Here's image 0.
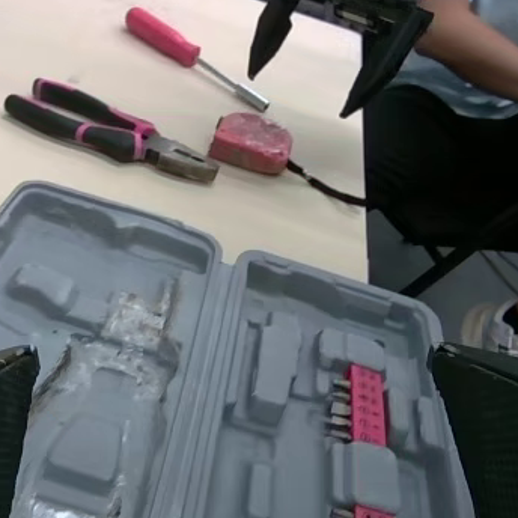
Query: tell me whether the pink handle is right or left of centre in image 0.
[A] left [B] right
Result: A
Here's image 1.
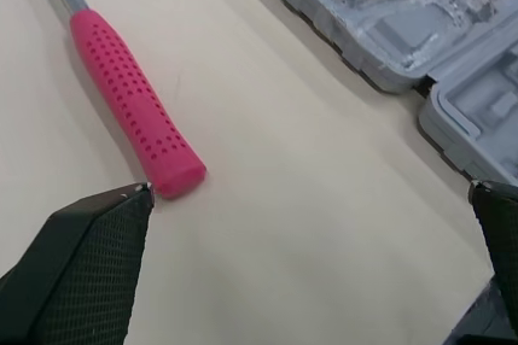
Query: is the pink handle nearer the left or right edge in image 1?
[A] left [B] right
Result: A
